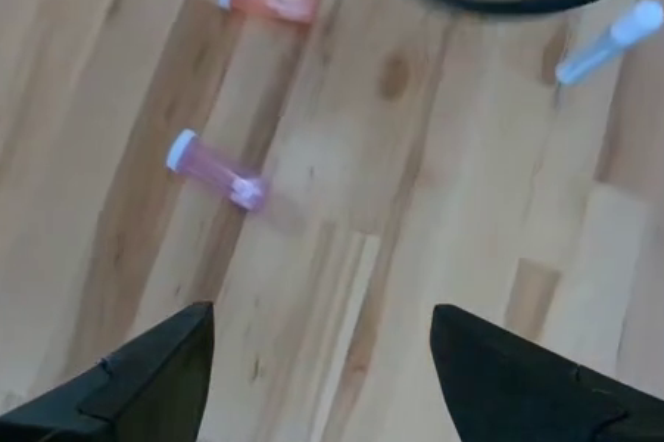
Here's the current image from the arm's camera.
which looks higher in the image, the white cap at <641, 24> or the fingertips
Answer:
The white cap at <641, 24>.
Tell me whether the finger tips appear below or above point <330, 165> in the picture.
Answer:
Below.
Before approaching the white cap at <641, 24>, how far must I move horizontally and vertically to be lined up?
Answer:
7.6 in right; 3.2 in up.
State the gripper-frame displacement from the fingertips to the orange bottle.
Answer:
0.7 in left; 3.9 in up; 10.5 in forward.
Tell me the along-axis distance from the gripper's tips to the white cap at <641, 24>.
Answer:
Around 8.1 in.
